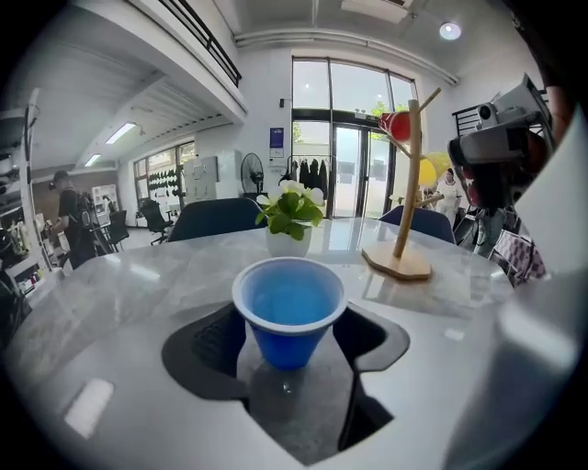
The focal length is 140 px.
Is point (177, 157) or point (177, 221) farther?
point (177, 157)

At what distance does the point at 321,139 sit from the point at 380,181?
1843 mm

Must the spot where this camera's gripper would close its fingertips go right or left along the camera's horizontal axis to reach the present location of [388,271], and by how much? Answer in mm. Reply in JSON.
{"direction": "right", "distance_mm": 174}

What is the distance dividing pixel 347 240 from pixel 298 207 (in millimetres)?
232

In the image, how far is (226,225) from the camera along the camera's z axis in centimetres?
49.0

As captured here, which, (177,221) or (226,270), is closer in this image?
(226,270)

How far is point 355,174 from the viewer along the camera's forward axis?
3.10 meters

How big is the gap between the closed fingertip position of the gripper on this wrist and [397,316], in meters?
0.14

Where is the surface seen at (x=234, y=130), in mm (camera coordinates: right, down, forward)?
(-1279, -2361, 2662)

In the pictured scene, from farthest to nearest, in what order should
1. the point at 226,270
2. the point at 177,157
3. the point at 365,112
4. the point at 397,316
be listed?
the point at 177,157 > the point at 365,112 > the point at 226,270 > the point at 397,316

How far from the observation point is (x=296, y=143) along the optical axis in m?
2.93

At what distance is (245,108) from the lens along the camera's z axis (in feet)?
7.79

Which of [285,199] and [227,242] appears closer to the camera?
[285,199]

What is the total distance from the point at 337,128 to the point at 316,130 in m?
0.53

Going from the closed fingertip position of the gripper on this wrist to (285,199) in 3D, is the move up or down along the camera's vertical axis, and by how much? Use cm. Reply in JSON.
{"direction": "up", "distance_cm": 10.5}

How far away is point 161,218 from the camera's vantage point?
2.69 m

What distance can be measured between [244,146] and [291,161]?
44.46 inches

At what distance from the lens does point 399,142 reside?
22.4 cm

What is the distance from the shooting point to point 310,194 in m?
0.22

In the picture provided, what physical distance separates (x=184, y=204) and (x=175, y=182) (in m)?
0.76

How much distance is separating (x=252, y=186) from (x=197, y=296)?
2.98 metres

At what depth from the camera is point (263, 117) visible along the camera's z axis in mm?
2544

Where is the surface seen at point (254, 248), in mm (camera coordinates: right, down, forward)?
(-86, 38, 325)

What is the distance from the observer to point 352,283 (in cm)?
20.5

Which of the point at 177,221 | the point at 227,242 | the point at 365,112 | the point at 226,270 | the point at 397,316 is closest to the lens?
the point at 397,316

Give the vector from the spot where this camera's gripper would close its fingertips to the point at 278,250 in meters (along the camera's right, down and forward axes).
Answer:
(-0.028, -0.022, 0.130)

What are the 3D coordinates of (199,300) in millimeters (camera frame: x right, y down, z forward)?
(-126, 96, 163)
